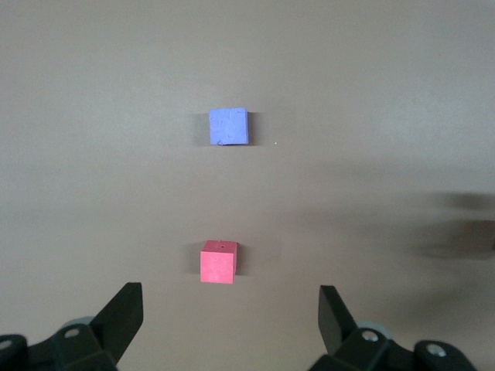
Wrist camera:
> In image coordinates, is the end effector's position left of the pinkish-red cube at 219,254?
No
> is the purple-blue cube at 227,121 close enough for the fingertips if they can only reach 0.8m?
Yes
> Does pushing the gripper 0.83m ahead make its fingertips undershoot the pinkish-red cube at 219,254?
No
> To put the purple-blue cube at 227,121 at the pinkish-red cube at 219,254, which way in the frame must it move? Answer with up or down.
Down
